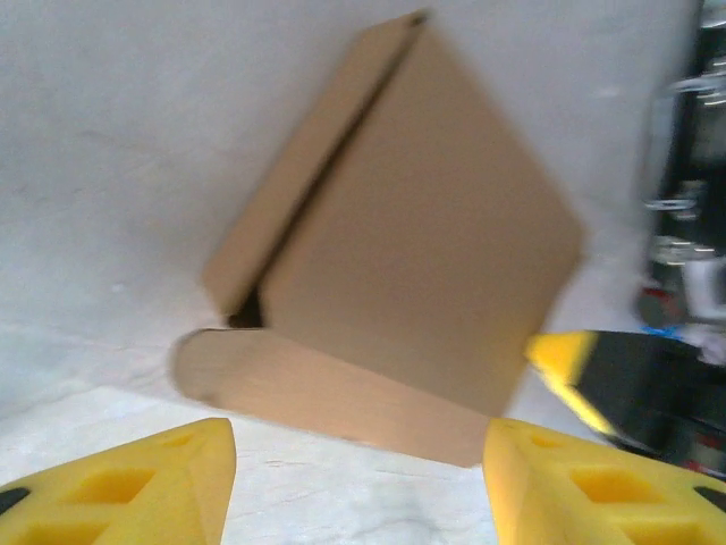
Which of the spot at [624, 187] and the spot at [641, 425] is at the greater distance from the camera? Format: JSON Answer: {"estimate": "spot at [624, 187]"}
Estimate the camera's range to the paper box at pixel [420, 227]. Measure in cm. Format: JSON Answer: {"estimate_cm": 20.3}
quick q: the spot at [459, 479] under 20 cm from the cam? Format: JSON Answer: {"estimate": false}
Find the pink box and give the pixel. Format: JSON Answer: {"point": null}
